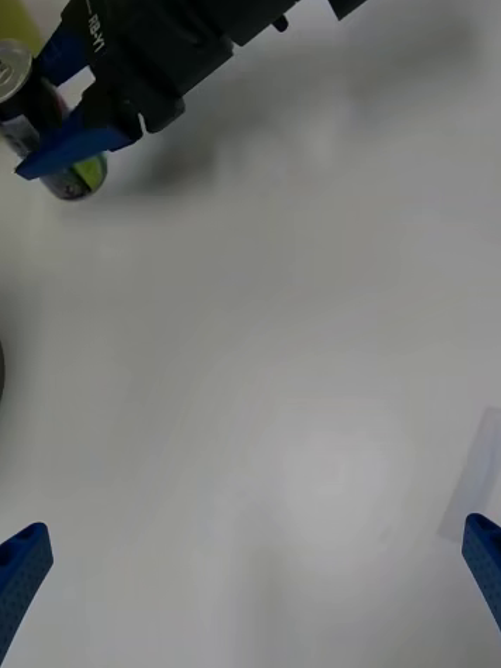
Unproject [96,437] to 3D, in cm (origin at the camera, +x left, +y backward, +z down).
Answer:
(10.3, -36.8, 7.0)

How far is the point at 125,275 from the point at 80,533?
181 millimetres

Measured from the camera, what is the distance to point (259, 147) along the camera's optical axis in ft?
1.385

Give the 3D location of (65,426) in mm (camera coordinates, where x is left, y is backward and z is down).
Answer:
(126, -376, 63)

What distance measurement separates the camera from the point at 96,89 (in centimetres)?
33.1

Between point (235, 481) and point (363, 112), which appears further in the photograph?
point (363, 112)

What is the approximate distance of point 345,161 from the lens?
0.404m

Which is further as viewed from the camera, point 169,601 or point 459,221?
point 459,221

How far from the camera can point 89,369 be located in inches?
15.27

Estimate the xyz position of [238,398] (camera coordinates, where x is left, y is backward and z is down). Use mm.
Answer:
(8, -357, 42)

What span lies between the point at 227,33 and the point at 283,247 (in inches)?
5.28

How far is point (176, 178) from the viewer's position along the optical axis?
1.408ft

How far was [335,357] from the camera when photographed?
35.3 centimetres

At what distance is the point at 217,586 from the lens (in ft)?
1.027

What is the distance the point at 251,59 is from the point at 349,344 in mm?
252

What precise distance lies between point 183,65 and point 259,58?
159 millimetres

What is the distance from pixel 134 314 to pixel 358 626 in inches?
9.72

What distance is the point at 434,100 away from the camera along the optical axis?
40.8 centimetres

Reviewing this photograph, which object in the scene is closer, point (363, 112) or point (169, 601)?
point (169, 601)

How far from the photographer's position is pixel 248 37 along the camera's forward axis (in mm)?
316

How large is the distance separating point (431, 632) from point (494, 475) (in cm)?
9.2
